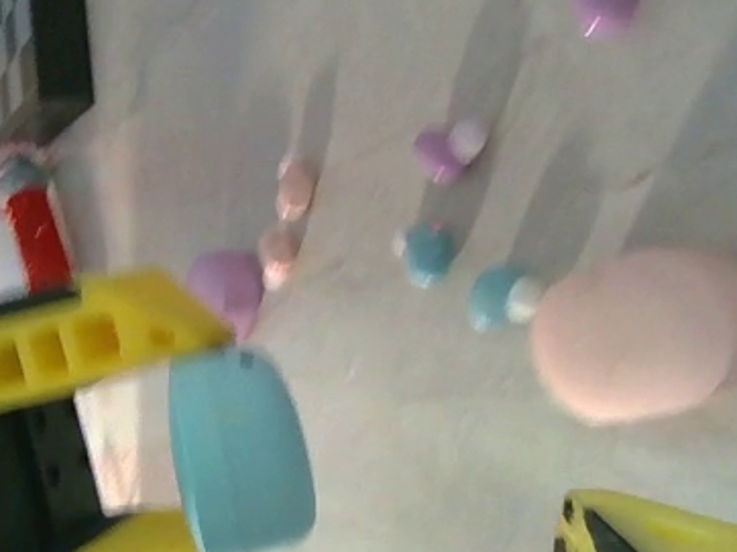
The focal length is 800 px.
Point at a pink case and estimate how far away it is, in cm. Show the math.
Location: (650, 335)
Opposite edges: (622, 256), (684, 411)
Apparent size = √((684 - 622)² + (411 - 256)²) = 167 px
True size ≈ 4.0 cm
Depth = focal length × true size / apparent size = 800 × 4.0 / 167 = 19.2 cm
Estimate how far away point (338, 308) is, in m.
0.35
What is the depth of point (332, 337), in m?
0.36
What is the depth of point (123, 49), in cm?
55.9
